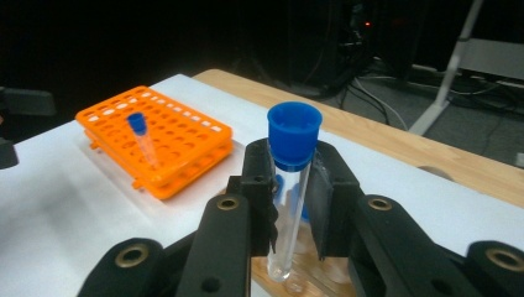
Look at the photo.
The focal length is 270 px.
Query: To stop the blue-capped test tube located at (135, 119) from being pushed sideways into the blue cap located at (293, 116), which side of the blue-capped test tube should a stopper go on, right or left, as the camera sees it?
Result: right
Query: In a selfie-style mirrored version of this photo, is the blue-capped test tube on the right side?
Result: yes
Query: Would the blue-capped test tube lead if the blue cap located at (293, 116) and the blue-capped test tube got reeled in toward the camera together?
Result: no
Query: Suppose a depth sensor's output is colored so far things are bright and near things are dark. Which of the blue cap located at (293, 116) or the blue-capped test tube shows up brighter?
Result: the blue-capped test tube
